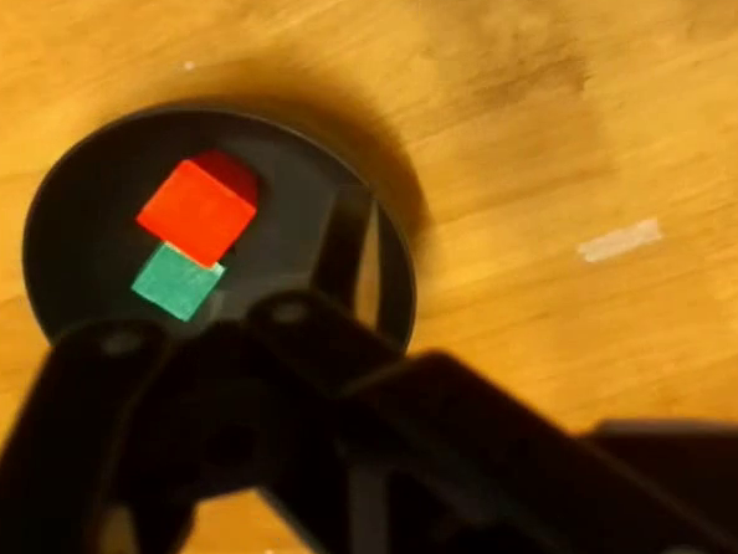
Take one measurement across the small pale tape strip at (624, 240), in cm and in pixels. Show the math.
Real span ≈ 4.3 cm
Edges: (579, 256), (660, 228)
Apparent span = √((660 - 579)² + (256 - 228)²) = 86 px
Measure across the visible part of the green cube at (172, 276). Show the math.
Real span ≈ 3.3 cm
Edges: (148, 262), (206, 296)
Apparent span = √((206 - 148)² + (296 - 262)²) = 67 px
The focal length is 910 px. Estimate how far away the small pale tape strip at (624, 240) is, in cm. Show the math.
Distance = focal length · real span / apparent span = 910 · 4.3 / 86 = 45.5 cm
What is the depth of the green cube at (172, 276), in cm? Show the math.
Distance = focal length · real span / apparent span = 910 · 3.3 / 67 = 44.8 cm
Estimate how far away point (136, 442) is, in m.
0.092
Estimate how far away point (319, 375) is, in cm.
10.1
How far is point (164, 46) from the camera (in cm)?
43.2
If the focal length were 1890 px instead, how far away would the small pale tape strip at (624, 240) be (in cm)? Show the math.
Distance = focal length · real span / apparent span = 1890 · 4.3 / 86 = 94.5 cm
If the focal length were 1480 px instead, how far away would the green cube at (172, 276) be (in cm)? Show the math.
Distance = focal length · real span / apparent span = 1480 · 3.3 / 67 = 72.9 cm
